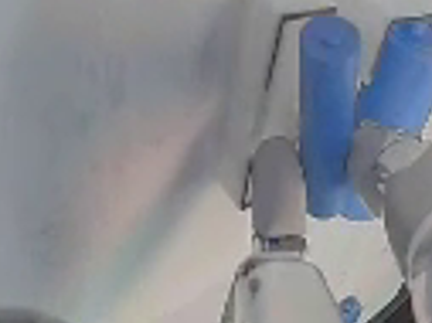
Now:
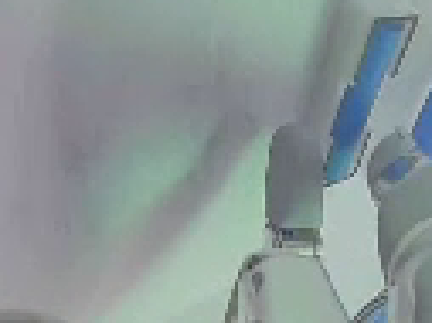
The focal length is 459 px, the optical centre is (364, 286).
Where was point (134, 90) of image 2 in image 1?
[7, 163]
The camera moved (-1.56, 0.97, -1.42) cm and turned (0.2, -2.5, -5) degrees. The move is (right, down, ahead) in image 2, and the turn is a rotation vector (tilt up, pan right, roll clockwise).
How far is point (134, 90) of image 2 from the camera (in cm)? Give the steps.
Match in image 1: (7, 163)
Lens distortion: too large to triangulate
Depth by eye ≈ 9.4 cm
